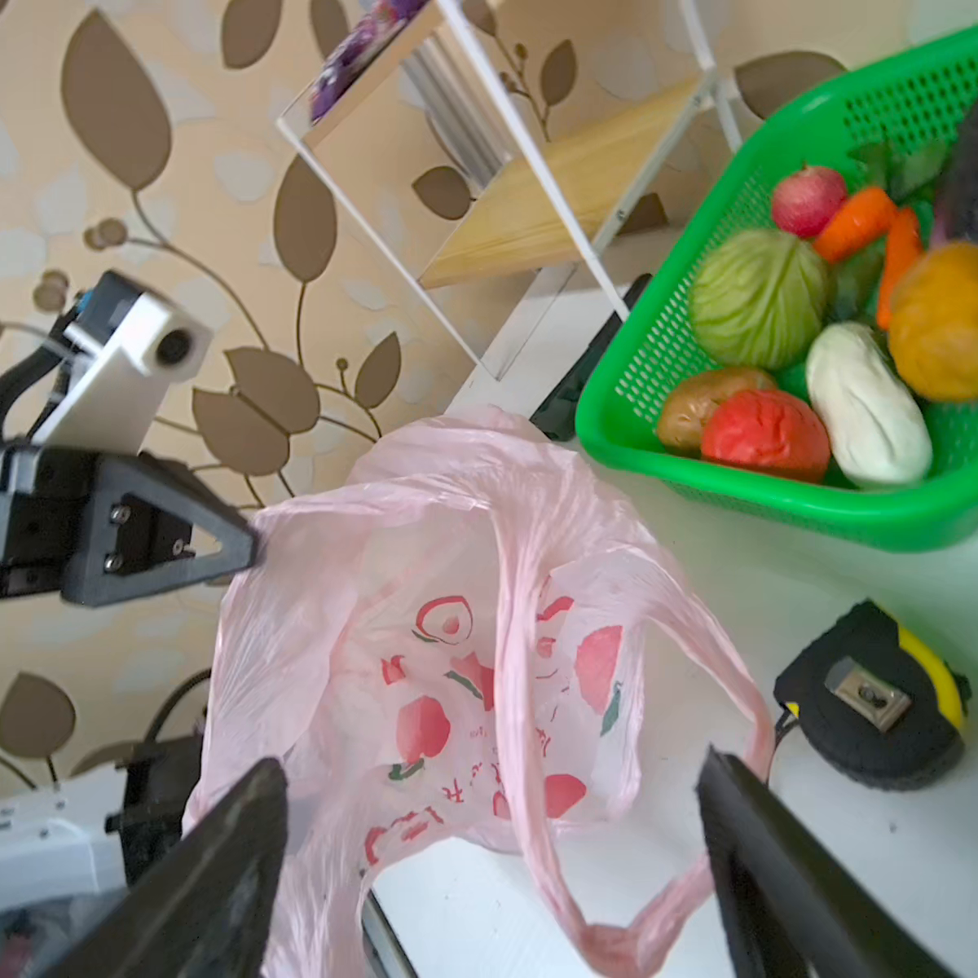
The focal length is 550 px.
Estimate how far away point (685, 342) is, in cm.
45.7
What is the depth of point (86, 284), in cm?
58.6
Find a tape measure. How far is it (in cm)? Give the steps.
Position in the image: (880, 703)
Opposite edges: (830, 764), (926, 645)
Size in the image = sqrt((926 - 830)**2 + (764 - 645)**2) = 153 px
Actual size ~ 6.9 cm
Distance = focal length * actual size / size in the image = 550 * 6.9 / 153 = 24.8 cm
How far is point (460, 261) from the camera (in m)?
0.59
